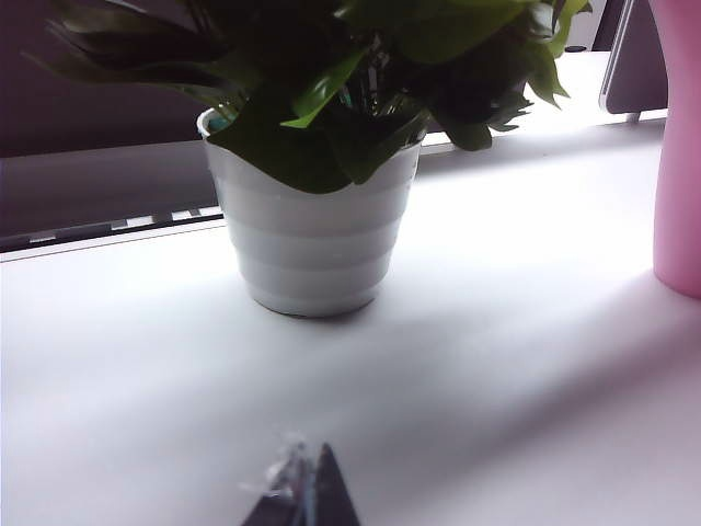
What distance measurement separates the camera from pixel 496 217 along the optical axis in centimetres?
55.2

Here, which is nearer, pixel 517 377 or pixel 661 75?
pixel 517 377

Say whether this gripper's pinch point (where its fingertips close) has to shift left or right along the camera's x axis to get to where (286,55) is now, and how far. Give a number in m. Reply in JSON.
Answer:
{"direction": "left", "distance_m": 0.023}

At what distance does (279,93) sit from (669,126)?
31.8cm

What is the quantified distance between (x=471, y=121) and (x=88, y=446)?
0.266 meters

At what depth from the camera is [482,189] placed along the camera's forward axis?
2.044 feet

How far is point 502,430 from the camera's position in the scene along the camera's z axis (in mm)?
294

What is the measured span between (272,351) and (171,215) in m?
0.301

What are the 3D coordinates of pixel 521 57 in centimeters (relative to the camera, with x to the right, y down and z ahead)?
(7.5, -9.5, 23.0)

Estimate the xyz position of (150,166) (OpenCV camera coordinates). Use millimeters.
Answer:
(-231, -109, 552)

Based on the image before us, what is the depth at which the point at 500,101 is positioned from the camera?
0.242 meters

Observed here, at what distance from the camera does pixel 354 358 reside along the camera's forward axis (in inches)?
13.44

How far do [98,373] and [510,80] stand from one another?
0.979 ft

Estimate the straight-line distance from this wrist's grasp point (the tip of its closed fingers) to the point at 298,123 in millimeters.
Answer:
131

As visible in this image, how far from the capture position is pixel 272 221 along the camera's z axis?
0.325m

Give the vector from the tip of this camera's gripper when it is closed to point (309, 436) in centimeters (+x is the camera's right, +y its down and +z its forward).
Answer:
(-1.9, 6.0, 18.9)

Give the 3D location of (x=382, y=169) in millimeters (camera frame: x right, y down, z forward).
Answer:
(14, -59, 309)

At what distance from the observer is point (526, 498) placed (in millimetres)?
256

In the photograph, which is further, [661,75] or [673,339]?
[661,75]

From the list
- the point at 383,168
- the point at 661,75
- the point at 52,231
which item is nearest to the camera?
the point at 383,168

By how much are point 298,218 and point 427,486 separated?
0.569ft

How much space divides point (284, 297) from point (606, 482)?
0.233 metres

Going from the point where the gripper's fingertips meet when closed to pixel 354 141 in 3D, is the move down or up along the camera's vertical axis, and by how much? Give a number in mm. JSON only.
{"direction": "up", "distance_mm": 93}

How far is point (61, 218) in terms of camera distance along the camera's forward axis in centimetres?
52.9

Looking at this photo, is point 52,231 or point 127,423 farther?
point 52,231

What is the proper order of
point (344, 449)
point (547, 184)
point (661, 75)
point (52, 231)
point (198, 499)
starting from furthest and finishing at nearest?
1. point (661, 75)
2. point (547, 184)
3. point (52, 231)
4. point (344, 449)
5. point (198, 499)

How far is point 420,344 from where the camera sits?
0.358m
